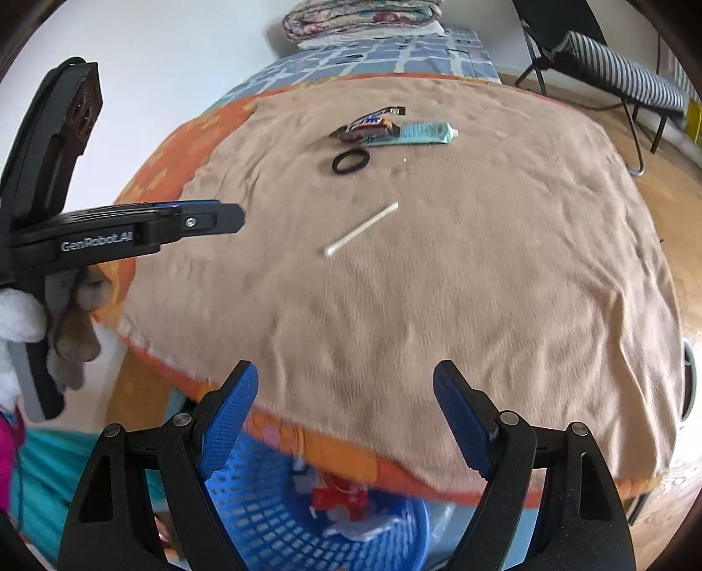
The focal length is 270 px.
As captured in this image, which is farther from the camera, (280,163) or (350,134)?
(280,163)

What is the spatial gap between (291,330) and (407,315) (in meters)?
0.084

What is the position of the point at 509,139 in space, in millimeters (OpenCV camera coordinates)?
(194, -180, 237)

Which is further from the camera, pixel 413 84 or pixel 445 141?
pixel 413 84

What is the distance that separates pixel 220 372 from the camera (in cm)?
19.9

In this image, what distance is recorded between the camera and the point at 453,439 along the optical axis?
14.0 centimetres

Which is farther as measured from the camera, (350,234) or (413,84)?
(413,84)

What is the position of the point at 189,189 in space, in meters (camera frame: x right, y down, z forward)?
(-0.238, -0.156, 0.343)

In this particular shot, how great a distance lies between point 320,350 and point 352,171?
0.593ft

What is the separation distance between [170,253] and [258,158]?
0.168 meters

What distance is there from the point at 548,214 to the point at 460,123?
165 millimetres

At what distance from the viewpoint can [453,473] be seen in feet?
0.434

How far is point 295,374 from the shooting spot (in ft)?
0.600

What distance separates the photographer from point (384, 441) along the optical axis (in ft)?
0.496

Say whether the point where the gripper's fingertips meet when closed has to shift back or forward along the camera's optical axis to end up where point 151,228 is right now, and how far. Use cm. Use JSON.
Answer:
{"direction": "back", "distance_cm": 4.3}

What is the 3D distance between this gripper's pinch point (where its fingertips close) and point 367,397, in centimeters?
4.8

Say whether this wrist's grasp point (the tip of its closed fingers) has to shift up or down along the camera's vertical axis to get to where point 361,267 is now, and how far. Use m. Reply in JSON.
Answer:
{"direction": "up", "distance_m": 0.055}

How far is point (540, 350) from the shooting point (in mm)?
144

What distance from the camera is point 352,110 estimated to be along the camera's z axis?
32.5cm

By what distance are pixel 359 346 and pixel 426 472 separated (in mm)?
97

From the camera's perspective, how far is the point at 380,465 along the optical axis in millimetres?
147

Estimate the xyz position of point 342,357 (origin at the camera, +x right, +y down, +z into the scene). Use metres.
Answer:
(-0.002, 0.044, 0.178)

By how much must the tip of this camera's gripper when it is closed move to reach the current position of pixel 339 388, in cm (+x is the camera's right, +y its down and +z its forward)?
(-0.5, 2.7, 4.2)

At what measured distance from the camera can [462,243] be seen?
191 mm

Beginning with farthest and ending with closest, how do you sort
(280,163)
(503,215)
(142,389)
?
(142,389), (280,163), (503,215)

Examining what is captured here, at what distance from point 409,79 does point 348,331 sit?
0.439 metres

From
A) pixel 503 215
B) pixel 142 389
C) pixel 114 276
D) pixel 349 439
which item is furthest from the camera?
pixel 142 389
